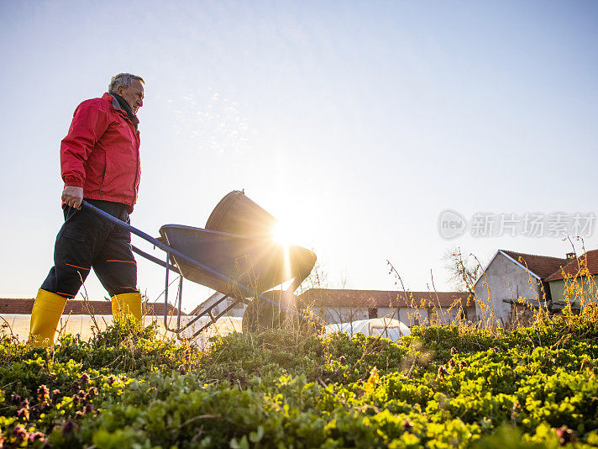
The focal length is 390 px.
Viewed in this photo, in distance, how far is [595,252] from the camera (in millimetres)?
25792

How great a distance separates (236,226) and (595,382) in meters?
3.12

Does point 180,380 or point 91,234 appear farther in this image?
point 91,234

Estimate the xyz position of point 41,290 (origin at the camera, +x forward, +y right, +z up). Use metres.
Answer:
(2.92, -1.95, -0.50)

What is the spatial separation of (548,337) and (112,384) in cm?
312

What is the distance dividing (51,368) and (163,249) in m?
1.50

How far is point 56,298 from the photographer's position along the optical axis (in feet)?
9.54

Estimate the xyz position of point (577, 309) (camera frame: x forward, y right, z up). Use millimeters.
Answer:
(4770, 3332, -1015)

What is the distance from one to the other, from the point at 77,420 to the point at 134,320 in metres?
1.41

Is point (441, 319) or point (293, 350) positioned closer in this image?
point (293, 350)

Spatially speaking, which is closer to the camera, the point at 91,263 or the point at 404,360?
the point at 404,360

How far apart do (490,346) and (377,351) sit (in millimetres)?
938

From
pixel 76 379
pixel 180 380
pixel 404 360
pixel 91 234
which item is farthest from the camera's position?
pixel 91 234

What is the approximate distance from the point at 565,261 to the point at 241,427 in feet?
110

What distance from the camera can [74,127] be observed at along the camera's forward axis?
3.25m

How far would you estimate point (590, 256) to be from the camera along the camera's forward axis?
26055mm

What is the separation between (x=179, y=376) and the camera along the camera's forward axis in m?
1.68

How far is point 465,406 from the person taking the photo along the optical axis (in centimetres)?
157

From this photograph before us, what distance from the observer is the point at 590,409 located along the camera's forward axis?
1512mm

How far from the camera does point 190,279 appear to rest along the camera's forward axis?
13.7 feet

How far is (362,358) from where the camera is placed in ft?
8.27

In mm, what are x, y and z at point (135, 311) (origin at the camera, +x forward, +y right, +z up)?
(3334, -1406, -749)

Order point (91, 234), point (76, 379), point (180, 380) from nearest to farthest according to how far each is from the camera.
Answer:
point (180, 380)
point (76, 379)
point (91, 234)
